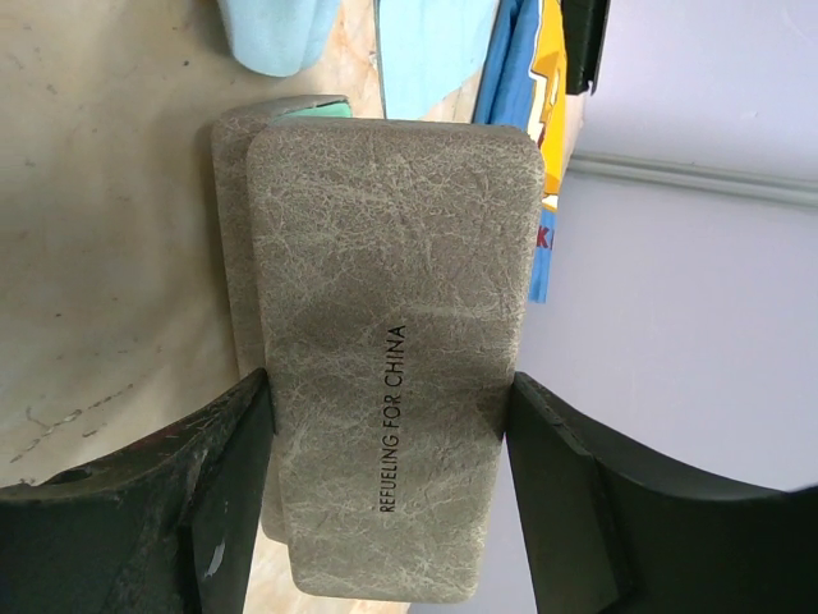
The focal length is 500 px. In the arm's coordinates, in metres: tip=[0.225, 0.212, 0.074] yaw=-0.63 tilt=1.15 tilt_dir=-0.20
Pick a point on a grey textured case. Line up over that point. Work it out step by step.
Grey textured case: pixel (390, 294)
Where the gripper would land: (234, 330)
Offset right in the image ~ -0.016 m, after correcting for the viewing angle (in raw pixels, the point is right of the landing spot)
Offset up in the image ~ 0.035 m
Image right, in the arm's axes = (cos(yaw), sin(yaw)) = (cos(-0.63), sin(-0.63)) = (0.808, -0.589)
Image up, in the arm's axes = (-sin(yaw), cos(yaw)) = (0.589, 0.808)
Move = offset right * image right + offset up * image up = -0.016 * (0.808, -0.589) + 0.035 * (0.589, 0.808) = (0.008, 0.038) m
Goal = tip + move = (0.225, 0.212) + (0.008, 0.038) = (0.233, 0.250) m
Length of the move = sqrt(0.008**2 + 0.038**2) = 0.039 m
Already lined up (within 0.02 m)? 0.039 >= 0.02, so no
